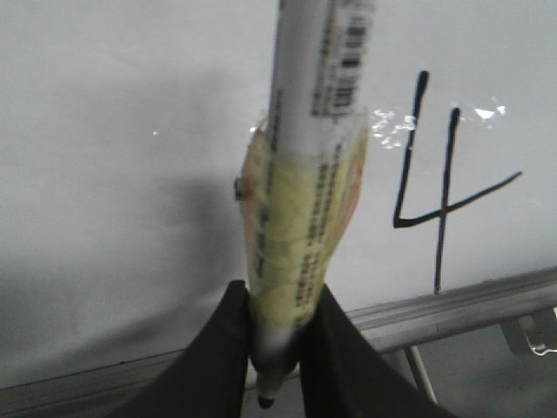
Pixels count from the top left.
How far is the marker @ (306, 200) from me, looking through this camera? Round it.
8 cm.
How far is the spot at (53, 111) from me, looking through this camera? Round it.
12 cm.
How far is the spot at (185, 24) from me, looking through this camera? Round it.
13 cm.
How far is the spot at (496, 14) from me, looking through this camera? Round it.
16 cm.
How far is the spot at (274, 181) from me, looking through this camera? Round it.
8 cm.
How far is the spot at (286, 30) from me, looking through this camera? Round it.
6 cm.
